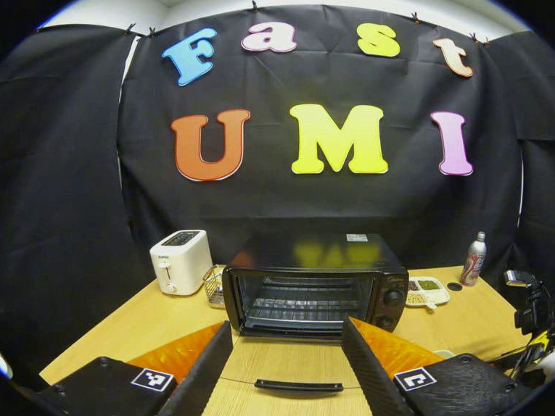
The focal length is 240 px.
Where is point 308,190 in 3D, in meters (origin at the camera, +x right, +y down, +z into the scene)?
(0.100, -0.063, 0.738)

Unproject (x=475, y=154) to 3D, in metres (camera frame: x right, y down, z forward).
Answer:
(0.754, -0.263, 0.629)

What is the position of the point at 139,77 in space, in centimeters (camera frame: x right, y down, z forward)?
(-59.7, -65.2, 71.2)

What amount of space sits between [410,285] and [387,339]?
1.726 feet

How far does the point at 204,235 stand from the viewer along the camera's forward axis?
0.682m

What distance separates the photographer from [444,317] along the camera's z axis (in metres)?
0.374

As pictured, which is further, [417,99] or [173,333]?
[417,99]

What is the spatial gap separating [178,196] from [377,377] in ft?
2.718

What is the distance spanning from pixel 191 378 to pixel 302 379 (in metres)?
0.335

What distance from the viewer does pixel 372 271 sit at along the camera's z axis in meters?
0.328

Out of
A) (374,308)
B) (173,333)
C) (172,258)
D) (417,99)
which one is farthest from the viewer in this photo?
(417,99)

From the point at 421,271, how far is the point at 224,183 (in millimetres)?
719

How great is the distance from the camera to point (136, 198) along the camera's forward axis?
0.795 metres

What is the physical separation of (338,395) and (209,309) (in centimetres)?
37.4

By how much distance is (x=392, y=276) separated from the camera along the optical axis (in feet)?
1.038

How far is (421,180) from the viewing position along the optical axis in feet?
2.248

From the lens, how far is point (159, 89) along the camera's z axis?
0.732m

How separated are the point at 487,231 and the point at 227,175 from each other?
1.051 m

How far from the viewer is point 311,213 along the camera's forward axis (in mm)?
744

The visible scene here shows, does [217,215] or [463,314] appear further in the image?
[217,215]

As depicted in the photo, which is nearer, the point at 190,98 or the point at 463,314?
the point at 463,314

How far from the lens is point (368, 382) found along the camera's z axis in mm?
72

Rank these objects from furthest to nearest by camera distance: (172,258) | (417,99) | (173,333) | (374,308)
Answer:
(417,99)
(172,258)
(173,333)
(374,308)
